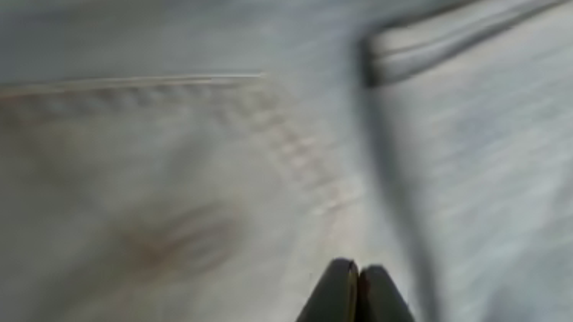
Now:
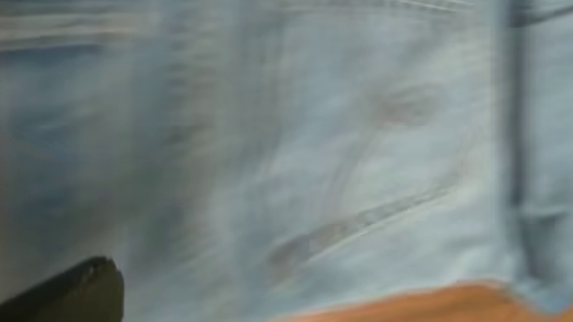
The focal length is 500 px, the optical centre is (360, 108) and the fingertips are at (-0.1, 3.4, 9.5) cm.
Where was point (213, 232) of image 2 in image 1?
out of view
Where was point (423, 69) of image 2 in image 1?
[205, 182]
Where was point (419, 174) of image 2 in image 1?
out of view
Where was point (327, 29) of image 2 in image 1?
[0, 160]
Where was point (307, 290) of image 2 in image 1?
out of view
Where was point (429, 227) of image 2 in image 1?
out of view
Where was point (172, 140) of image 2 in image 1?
out of view
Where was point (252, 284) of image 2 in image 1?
out of view
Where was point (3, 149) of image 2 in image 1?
out of view
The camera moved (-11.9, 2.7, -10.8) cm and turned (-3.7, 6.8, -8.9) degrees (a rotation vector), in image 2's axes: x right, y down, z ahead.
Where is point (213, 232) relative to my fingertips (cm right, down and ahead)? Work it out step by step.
Same point in image 1: out of view, so can't triangulate
Depth ≈ 25.0 cm
Right of the camera = (x - centre x) × depth / focal length = (213 - 360) × 25.0 / 500 = -7.3 cm
Down from the camera = (y - centre y) × depth / focal length = (232 - 108) × 25.0 / 500 = 6.2 cm
Offset = (right, down, depth) - fingertips = (-7.3, 6.2, 25.0) - (-0.1, 3.4, 9.5) = (-7.2, 2.8, 15.5) cm
If I closed now, would that point be between the fingertips? no
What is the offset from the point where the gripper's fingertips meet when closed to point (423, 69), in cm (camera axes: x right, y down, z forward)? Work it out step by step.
Same point in image 1: (205, 182)
Lens distortion: small
Without the rotation = (205, 182) rotated by (3.7, -6.8, 8.9) degrees = (131, 122)
Shift in x = 131 - 423 = -292 px
Pixels from centre = 131 - 360 = -229 px
Depth = (focal length × move right - pixels from centre × move ahead) / shift = (500 × (-11.9) - (-229) × (-10.8)) / (-292) = (-5950 - 2473.2) / (-292) = -8423.2 / (-292) = 28.8 cm
Right of the camera = (x - centre x) × depth / focal length = (423 - 360) × 28.8 / 500 = 3.6 cm
Down from the camera = (y - centre y) × depth / focal length = (69 - 108) × 28.8 / 500 = -2.2 cm
Offset = (right, down, depth) - fingertips = (3.6, -2.2, 28.8) - (-0.1, 3.4, 9.5) = (3.7, -5.6, 19.3) cm
If I closed now, would that point be between the fingertips? no
